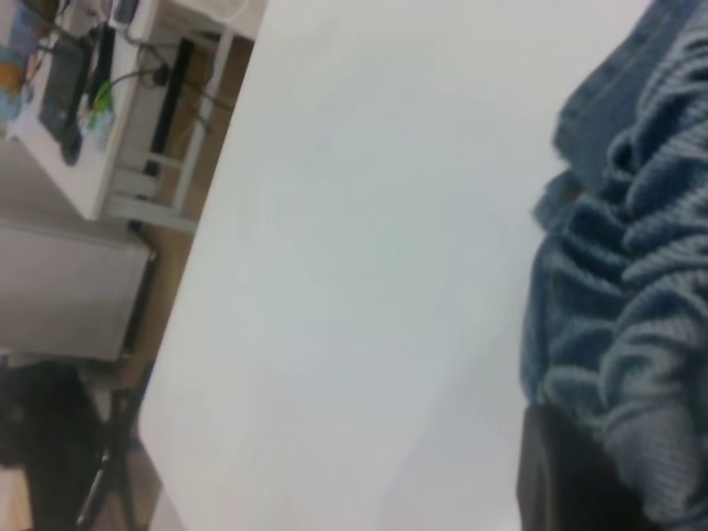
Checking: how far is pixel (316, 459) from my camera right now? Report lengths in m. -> ~0.487 m
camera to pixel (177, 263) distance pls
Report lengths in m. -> ~3.038 m
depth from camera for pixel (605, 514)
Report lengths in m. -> ~0.088 m
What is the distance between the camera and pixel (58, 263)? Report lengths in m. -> ~2.953 m
